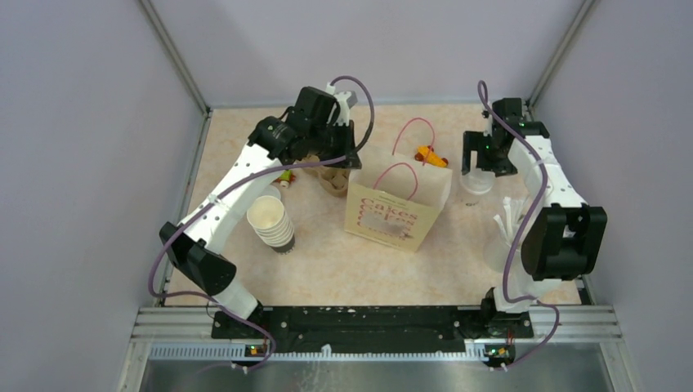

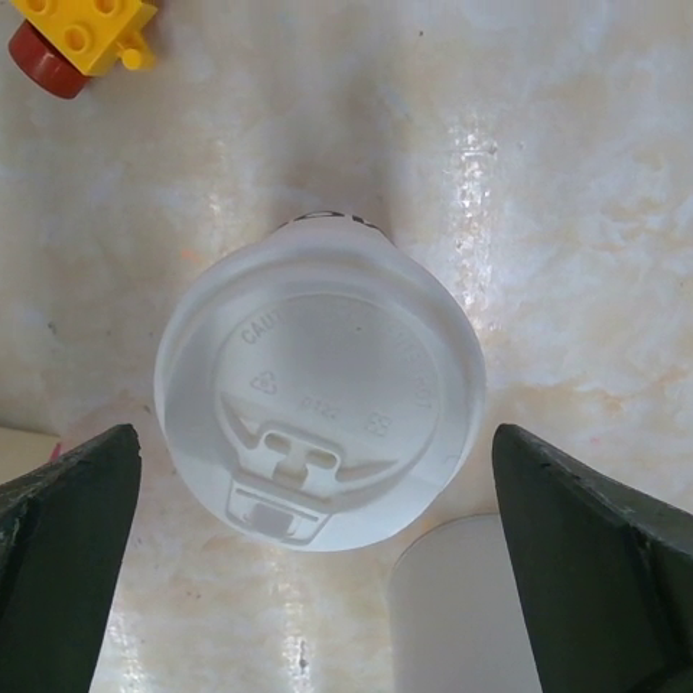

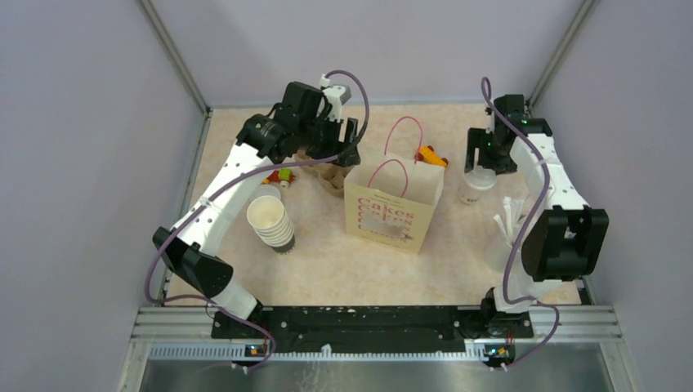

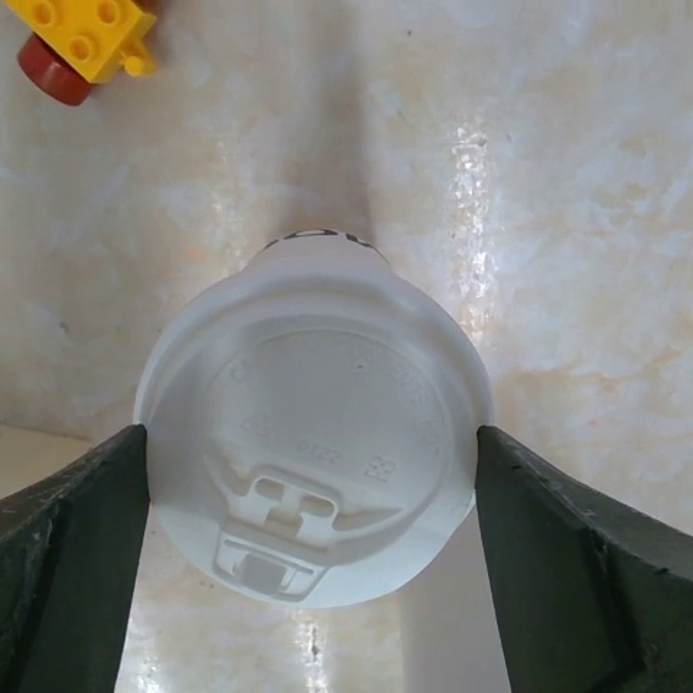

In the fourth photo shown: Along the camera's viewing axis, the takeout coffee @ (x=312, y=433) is 0.142 m out.
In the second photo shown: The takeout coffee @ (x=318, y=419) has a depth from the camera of 0.161 m.
